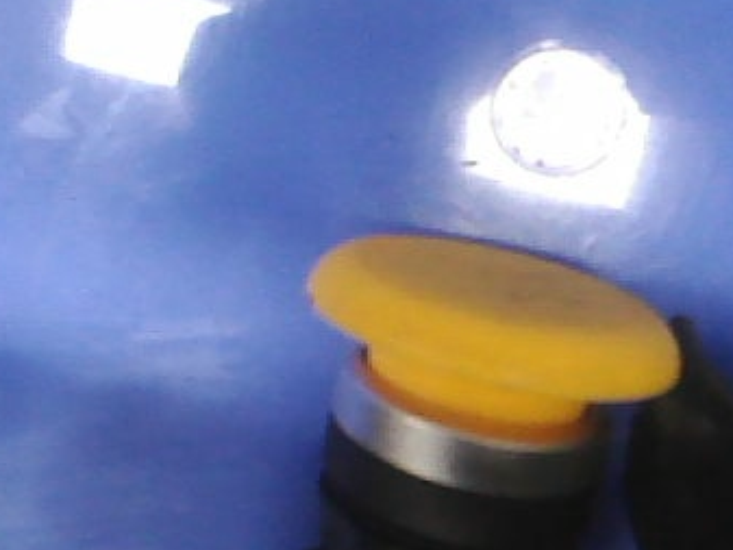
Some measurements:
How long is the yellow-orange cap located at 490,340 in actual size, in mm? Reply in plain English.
Judging from the image, the yellow-orange cap located at 490,340 is about 35 mm long.
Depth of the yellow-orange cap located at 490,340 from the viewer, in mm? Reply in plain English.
Looking through the camera, the yellow-orange cap located at 490,340 is about 99 mm away.
